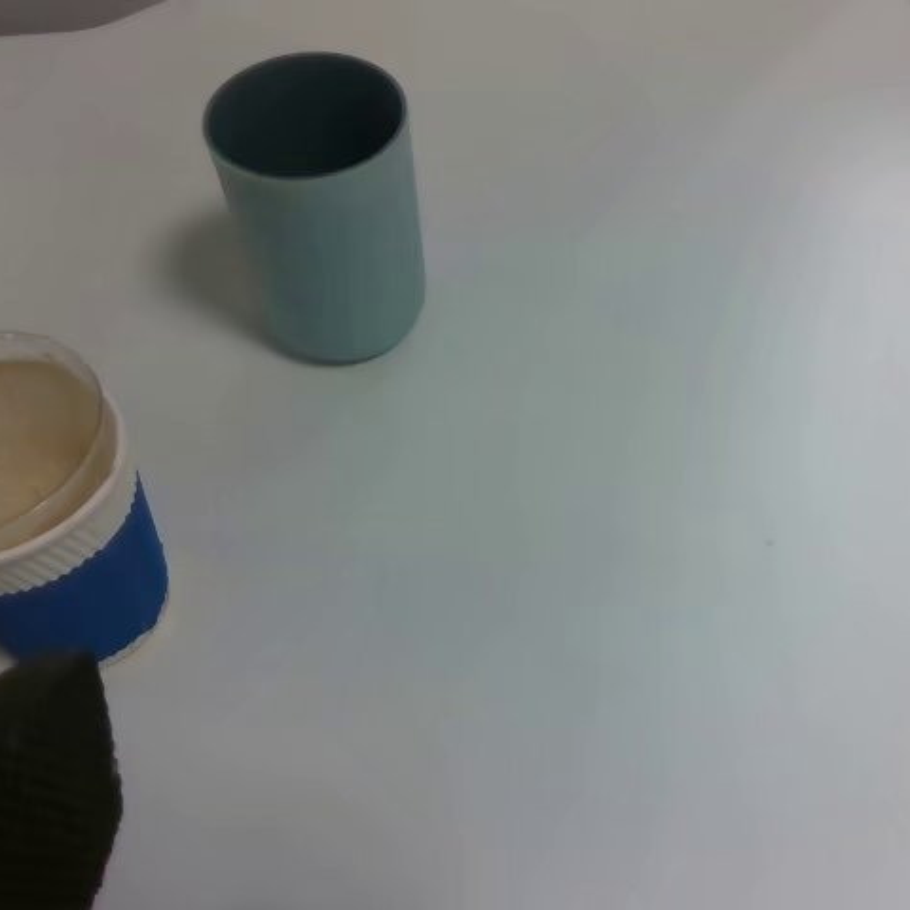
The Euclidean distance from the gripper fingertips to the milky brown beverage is 26.3 centimetres.
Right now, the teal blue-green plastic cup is 29.5 centimetres from the gripper tips.
